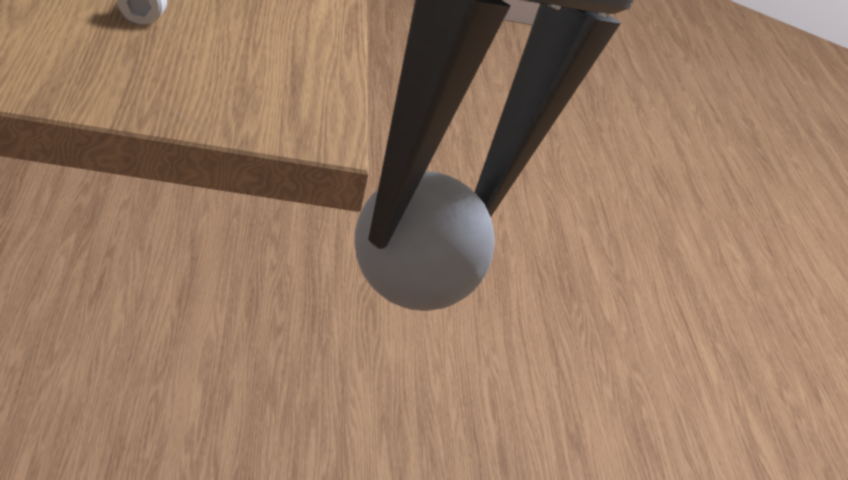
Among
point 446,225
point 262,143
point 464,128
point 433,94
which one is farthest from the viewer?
point 464,128

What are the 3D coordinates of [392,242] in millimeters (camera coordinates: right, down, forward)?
(-12, 1, 496)

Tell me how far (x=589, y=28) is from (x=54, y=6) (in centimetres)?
50.2

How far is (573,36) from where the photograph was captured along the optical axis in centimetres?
50.6

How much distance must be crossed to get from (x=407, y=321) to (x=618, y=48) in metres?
1.393

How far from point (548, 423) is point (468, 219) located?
134.2 centimetres

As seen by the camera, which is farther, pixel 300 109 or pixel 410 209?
pixel 300 109

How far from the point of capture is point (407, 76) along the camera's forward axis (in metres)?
0.462

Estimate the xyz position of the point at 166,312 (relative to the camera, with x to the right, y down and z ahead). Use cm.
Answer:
(-37.0, 10.4, 184.4)

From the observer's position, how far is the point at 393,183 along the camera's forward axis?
18.84 inches

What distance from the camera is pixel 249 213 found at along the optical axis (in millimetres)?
2119

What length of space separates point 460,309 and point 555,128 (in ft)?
2.478

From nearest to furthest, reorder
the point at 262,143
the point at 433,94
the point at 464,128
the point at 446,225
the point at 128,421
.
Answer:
the point at 433,94, the point at 446,225, the point at 262,143, the point at 128,421, the point at 464,128

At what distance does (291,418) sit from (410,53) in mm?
1292

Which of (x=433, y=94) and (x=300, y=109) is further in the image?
(x=300, y=109)

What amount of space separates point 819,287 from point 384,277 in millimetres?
1941

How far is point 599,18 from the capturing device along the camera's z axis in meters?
0.508

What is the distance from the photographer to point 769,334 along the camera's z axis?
2130 mm

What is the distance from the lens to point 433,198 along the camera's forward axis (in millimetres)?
498

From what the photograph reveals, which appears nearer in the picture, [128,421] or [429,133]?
[429,133]

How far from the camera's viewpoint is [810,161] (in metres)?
2.768

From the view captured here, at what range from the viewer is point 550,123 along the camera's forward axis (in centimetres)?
52.8

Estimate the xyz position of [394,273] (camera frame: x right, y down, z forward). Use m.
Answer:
(-0.011, 0.013, 0.498)
